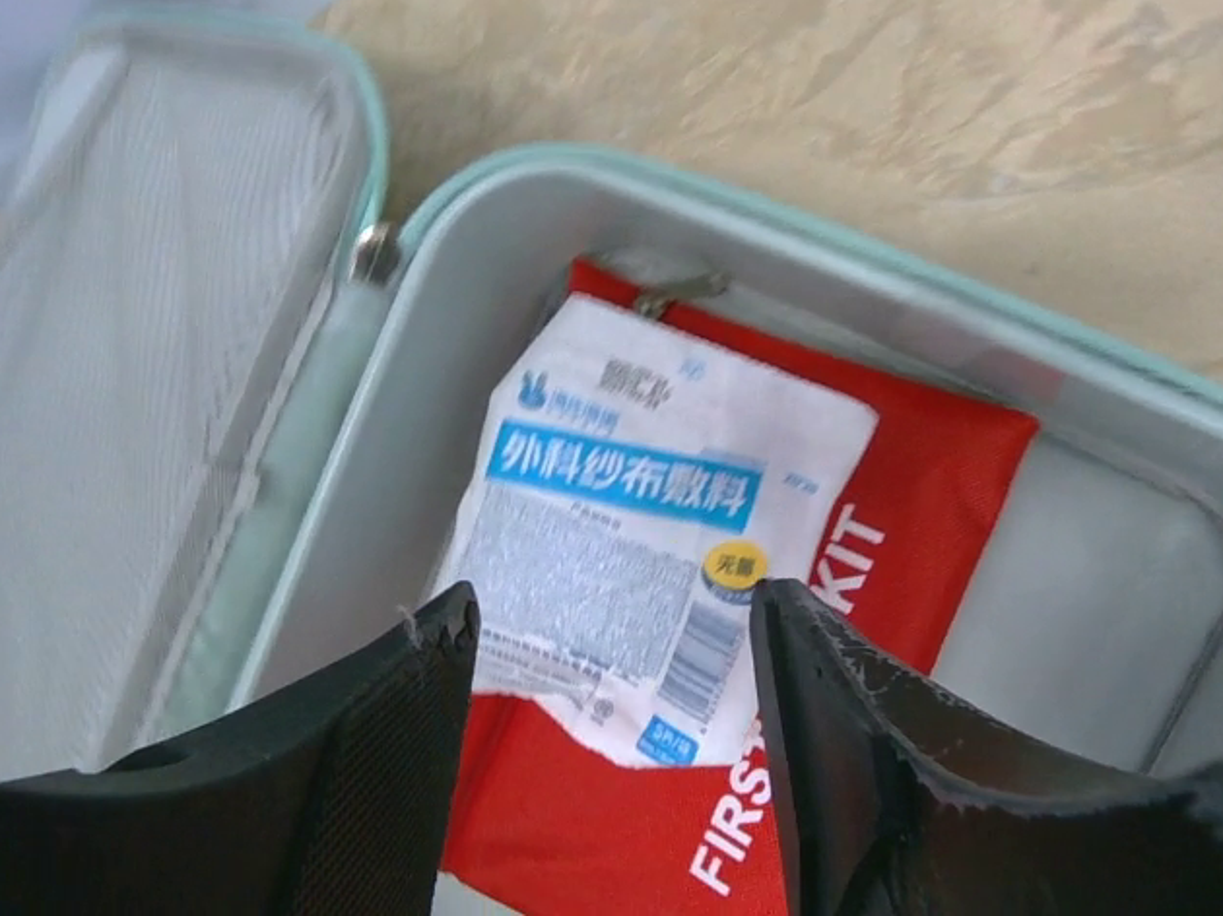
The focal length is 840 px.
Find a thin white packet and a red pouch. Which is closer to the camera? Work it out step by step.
Thin white packet: at (670, 455), depth ≈ 21.3 cm
Red pouch: at (591, 837), depth ≈ 24.1 cm
Comparison: 21.3 < 24.1
Closer: thin white packet
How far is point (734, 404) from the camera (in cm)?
20.8
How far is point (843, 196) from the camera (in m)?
0.248
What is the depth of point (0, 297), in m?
0.290
